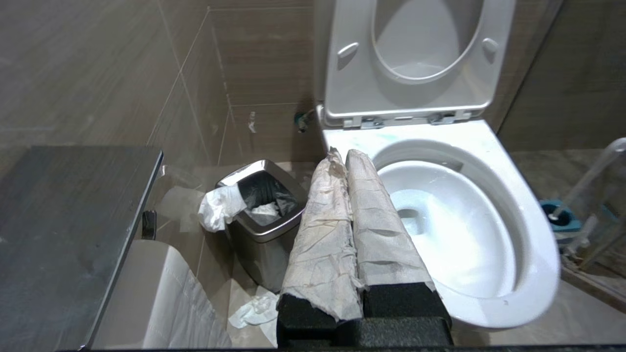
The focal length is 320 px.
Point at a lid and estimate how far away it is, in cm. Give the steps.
Position in the image: (416, 49)
Edges: (327, 63), (502, 63)
Apparent size = 502 - 327 = 175 px
Actual size ≈ 38.2 cm
Depth = focal length * actual size / apparent size = 320 * 38.2 / 175 = 69.9 cm
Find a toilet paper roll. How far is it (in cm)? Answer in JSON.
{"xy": [159, 313], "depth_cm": 27.7}
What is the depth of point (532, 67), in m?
1.004
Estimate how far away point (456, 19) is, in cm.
65.8
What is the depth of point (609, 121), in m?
1.176
